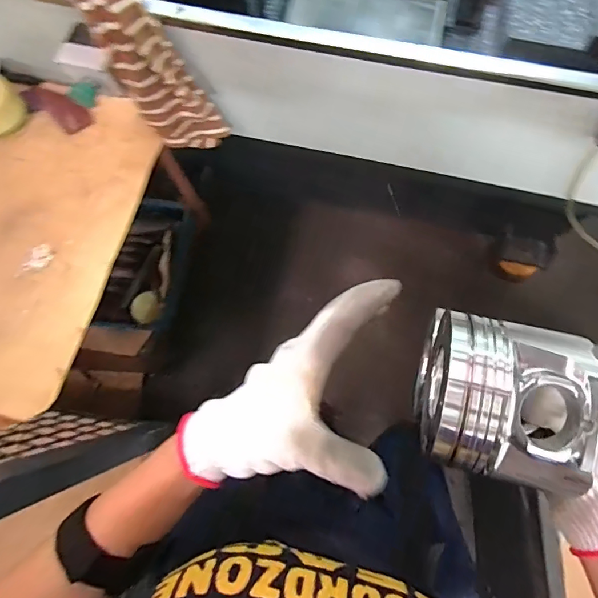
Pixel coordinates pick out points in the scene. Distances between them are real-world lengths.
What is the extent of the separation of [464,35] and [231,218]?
2.683 feet

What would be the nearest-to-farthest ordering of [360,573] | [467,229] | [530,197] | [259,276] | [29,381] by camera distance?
1. [360,573]
2. [29,381]
3. [530,197]
4. [467,229]
5. [259,276]

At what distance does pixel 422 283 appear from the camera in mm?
1414

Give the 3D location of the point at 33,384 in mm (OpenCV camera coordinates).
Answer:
(-354, 103, 688)

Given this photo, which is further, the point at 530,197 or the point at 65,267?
the point at 530,197

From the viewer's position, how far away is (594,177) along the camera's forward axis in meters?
0.940

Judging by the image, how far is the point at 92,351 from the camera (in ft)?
3.765

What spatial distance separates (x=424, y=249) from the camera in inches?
53.78

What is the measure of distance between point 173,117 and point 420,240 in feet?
3.011

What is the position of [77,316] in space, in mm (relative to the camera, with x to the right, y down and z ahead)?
(-311, 14, 701)

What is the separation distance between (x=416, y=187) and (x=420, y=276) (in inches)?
11.53

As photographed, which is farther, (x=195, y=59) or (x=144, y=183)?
(x=144, y=183)

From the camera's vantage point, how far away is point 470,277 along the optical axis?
135.0 centimetres

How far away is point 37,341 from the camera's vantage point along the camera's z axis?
710mm

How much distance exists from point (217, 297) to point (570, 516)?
48.15 inches

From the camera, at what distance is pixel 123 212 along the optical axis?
717mm

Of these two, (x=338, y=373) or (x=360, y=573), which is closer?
(x=360, y=573)

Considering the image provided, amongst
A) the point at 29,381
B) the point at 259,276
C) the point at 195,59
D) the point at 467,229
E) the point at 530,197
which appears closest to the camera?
the point at 195,59

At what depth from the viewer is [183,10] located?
549mm

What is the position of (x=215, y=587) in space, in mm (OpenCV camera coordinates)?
(-39, 140, 262)

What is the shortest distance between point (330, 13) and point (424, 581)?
693 mm

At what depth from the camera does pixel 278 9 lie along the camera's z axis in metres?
0.923

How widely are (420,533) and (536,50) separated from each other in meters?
0.760
